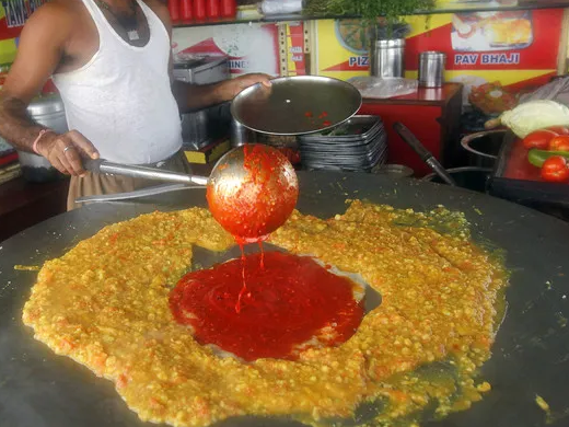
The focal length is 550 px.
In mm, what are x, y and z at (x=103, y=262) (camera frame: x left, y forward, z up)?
(506, 1485, -137)

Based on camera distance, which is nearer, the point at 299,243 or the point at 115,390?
the point at 115,390

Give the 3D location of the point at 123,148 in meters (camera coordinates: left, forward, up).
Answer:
(0.69, 2.27, 0.28)

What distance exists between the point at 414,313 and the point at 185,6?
3.28m

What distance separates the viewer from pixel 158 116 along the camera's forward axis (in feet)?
7.64

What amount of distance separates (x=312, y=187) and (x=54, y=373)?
1.19 m

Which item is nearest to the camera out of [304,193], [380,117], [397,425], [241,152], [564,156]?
[397,425]

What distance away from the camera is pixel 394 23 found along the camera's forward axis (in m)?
3.64

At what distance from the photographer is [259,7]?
12.2ft

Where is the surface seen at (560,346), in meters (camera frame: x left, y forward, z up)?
(-0.51, 1.18, -0.24)

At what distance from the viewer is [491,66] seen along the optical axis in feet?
12.0

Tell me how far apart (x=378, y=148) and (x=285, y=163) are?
188 centimetres

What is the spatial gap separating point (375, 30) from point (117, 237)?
267cm

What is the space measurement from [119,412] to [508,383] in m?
0.70

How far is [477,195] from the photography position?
189 cm

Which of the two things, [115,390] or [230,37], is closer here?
[115,390]

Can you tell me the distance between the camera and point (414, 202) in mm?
1891

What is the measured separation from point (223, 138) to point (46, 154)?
102 inches

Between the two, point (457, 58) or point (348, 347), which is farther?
point (457, 58)

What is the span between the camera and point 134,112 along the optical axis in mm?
2237

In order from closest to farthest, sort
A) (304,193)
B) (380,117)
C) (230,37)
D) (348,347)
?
(348,347) < (304,193) < (380,117) < (230,37)

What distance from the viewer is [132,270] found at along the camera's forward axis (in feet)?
4.83

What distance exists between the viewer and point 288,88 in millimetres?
2329
